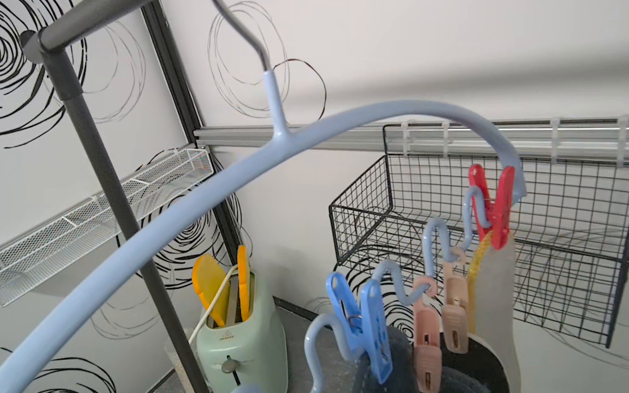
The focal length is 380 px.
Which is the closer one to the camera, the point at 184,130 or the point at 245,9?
the point at 245,9

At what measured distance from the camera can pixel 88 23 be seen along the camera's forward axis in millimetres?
201

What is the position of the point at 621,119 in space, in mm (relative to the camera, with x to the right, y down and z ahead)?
(279, -65, 415)

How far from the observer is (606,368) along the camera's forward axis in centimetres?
57.7

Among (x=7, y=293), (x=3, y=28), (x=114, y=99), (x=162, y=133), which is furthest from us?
(x=162, y=133)

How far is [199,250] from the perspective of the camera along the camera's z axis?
902 millimetres

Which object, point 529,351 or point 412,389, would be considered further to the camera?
point 529,351

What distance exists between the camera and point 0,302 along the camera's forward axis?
0.492 m

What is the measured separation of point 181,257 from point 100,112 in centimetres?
35.3

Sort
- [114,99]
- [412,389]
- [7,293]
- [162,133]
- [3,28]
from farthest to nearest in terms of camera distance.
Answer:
1. [162,133]
2. [114,99]
3. [3,28]
4. [7,293]
5. [412,389]

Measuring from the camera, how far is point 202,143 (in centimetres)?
82.7

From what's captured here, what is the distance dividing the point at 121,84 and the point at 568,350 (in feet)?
2.805

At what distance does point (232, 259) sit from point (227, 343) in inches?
15.17

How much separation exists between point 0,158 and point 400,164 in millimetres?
645

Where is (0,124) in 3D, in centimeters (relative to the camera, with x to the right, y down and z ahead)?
(-52.5, -11.4, 55.6)

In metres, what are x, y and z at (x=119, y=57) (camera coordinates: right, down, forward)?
(-0.391, -0.260, 0.710)

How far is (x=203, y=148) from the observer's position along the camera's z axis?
0.831 metres

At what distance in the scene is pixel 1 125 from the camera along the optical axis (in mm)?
558

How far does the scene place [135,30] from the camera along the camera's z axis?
0.732m

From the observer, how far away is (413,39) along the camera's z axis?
512 mm

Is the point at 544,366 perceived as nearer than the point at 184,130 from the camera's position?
Yes

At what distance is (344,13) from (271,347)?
1.653 ft

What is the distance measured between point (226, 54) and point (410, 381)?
64.5 centimetres
